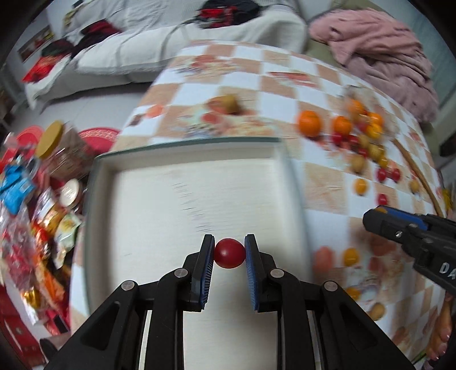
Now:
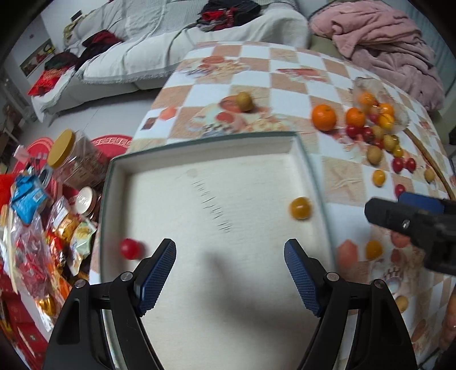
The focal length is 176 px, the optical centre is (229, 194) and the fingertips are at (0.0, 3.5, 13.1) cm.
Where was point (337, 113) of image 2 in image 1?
[323, 120]
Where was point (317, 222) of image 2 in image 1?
[295, 228]
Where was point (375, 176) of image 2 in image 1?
[357, 185]
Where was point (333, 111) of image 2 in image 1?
[318, 118]
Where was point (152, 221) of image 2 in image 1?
[134, 220]
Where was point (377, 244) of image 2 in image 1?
[355, 252]
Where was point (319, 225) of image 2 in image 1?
[297, 230]
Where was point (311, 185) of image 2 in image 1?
[292, 191]
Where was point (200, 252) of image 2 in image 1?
[179, 253]
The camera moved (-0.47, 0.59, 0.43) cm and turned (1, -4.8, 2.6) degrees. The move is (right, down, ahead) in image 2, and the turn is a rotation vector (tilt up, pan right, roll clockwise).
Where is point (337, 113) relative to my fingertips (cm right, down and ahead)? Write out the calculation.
Match in image 1: (323, 120)
Lens distortion: too large to triangulate
Estimated depth ≈ 22.6 cm
Right of the camera ≈ 17.7 cm
Down from the camera ≈ -13.3 cm
Offset = (right, down, depth) - fingertips = (17.7, -13.3, 22.6) - (0.0, 3.5, 13.1) = (17.7, -16.8, 9.5) cm
Would the fingertips close on that exact spot? no
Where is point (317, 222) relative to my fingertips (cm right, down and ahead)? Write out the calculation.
Match in image 1: (295, 228)
Lens distortion: too large to triangulate
Estimated depth ≈ 14.5 cm
Right of the camera ≈ 7.9 cm
Down from the camera ≈ 2.6 cm
Offset = (right, down, depth) - fingertips = (7.9, 2.6, 14.5) - (0.0, 3.5, 13.1) = (7.9, -0.9, 1.4) cm
Would the fingertips close on that exact spot? no
